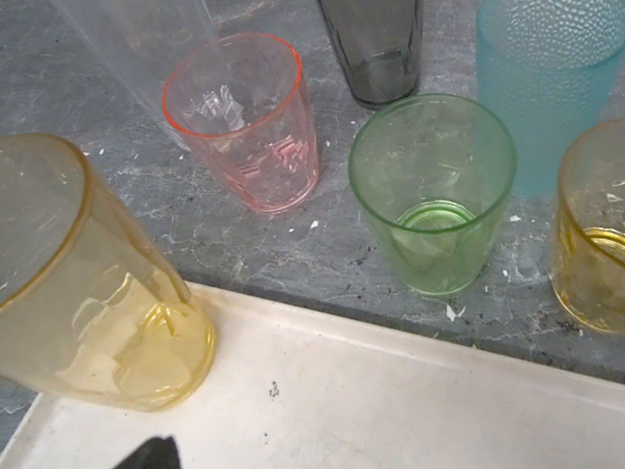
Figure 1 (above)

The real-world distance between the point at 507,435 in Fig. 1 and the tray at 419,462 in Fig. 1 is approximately five centimetres.
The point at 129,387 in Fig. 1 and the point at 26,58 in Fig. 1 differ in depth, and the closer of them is the point at 129,387 in Fig. 1.
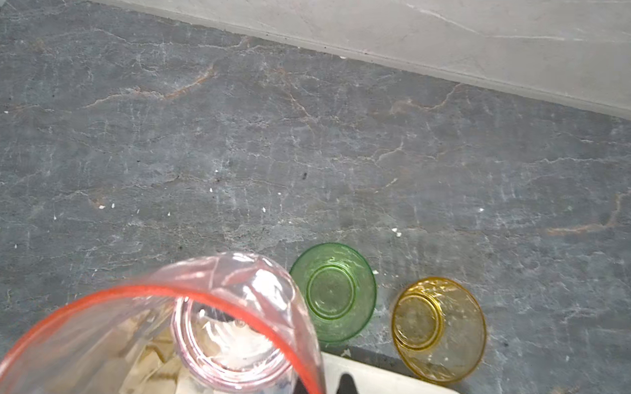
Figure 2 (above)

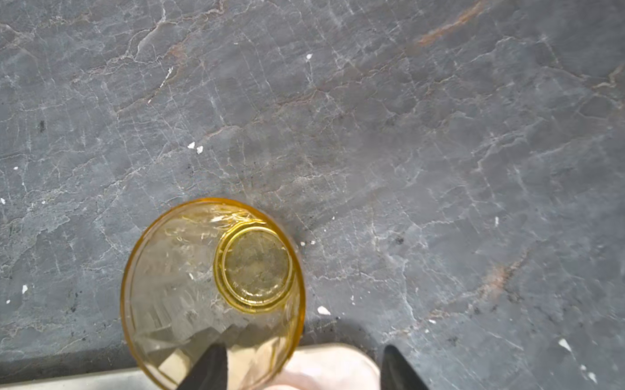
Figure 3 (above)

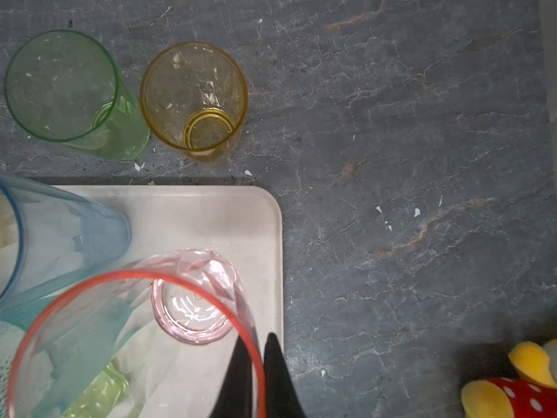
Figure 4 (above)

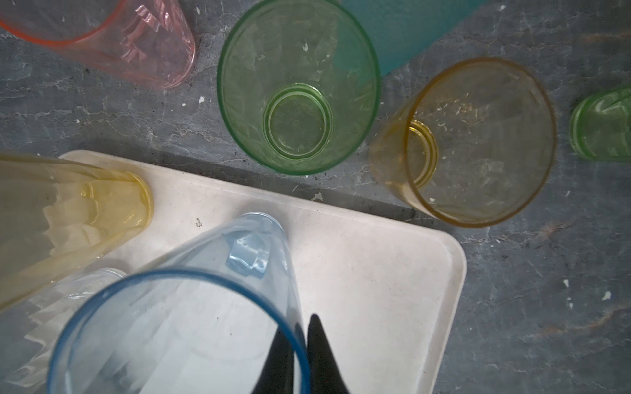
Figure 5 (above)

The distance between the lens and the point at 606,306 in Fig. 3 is twenty-one centimetres.
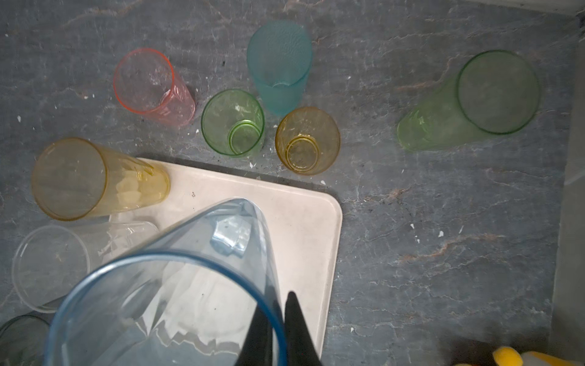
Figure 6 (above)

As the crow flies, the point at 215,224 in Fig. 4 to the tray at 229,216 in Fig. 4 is two centimetres.
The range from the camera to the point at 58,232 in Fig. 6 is twenty-two centimetres.
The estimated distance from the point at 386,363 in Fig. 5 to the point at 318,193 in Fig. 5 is eighteen centimetres.
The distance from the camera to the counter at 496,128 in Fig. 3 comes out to twenty-two centimetres.
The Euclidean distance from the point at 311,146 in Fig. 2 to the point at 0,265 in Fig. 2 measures forty centimetres.
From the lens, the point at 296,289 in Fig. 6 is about thirty-four centimetres away.
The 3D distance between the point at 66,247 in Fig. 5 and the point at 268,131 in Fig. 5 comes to fifteen centimetres.
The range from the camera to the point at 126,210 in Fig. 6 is twenty-eight centimetres.
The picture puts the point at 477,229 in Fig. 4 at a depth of thirty-one centimetres.
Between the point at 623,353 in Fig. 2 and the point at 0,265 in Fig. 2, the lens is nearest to the point at 623,353 in Fig. 2.
